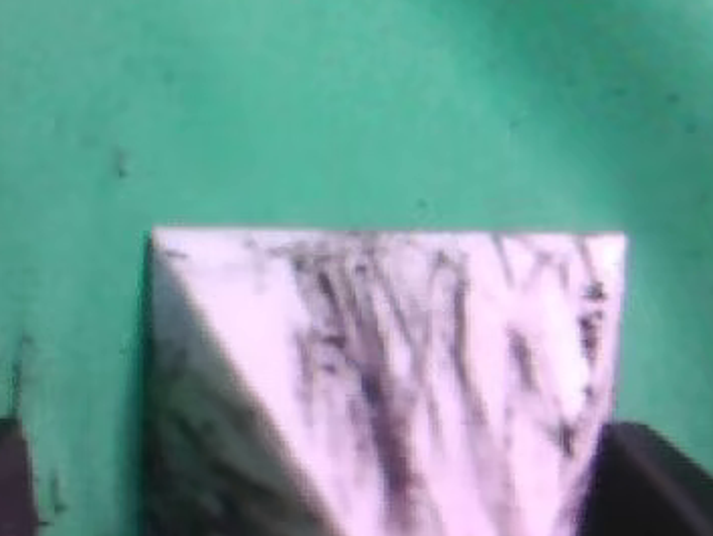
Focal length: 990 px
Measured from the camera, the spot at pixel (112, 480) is 12.1 centimeters away.
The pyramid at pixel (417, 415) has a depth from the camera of 10.6 centimeters.
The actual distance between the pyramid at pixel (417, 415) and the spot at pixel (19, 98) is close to 5.7 centimeters.
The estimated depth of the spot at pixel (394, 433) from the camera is 10.6 centimeters.
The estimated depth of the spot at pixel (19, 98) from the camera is 11.2 centimeters.
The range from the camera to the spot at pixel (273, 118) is 11.5 centimeters.
